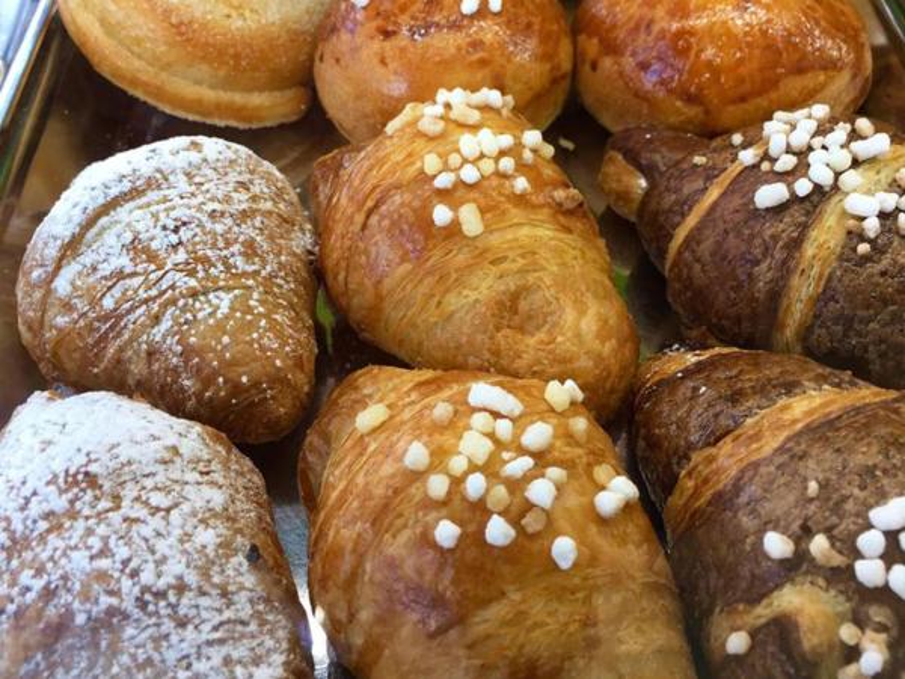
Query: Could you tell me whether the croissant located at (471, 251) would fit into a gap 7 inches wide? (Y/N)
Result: Y
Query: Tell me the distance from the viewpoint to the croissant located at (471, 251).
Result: about 44.3 centimeters
